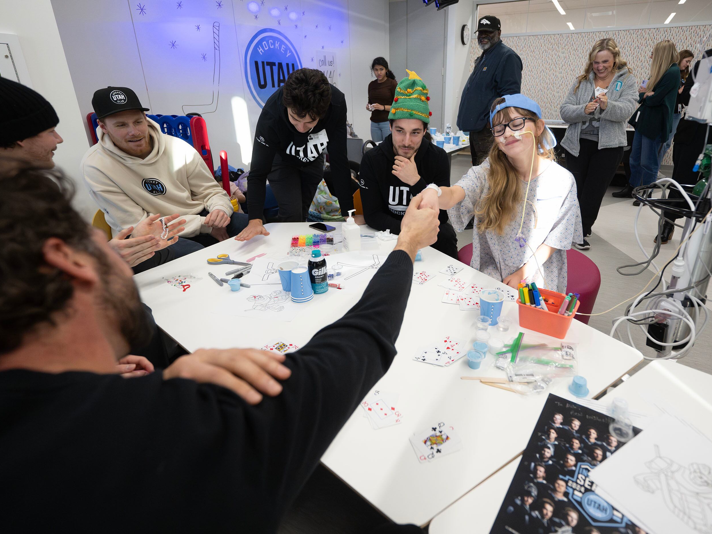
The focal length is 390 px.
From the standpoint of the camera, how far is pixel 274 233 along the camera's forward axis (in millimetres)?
2260

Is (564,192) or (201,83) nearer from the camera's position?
(564,192)

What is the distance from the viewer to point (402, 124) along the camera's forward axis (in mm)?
2261

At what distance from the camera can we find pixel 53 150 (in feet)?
5.96

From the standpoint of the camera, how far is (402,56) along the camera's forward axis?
781 centimetres

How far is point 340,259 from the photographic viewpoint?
1.87m

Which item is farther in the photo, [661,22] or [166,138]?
[661,22]

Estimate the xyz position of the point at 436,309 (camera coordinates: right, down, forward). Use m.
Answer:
(0.29, 0.15, 1.41)

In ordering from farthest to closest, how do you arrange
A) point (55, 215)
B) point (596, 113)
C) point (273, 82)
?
1. point (273, 82)
2. point (596, 113)
3. point (55, 215)

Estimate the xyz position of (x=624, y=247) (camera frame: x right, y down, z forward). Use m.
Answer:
(2.55, -0.19, 3.81)

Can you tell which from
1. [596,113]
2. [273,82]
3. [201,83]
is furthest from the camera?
[273,82]

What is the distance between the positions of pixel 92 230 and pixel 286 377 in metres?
0.37

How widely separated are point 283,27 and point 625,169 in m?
5.11

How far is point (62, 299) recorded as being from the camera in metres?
0.47

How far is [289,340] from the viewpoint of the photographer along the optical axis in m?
1.28

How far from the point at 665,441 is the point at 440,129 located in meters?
8.11

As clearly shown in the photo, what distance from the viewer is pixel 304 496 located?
160cm

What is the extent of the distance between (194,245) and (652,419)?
2.25m

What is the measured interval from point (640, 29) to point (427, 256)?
24.4 ft

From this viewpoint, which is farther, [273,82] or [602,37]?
[602,37]

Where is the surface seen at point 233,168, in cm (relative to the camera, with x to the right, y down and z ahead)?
(-147, -118, 462)

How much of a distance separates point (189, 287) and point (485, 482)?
53.3 inches

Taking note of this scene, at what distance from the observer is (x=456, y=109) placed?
8.18m
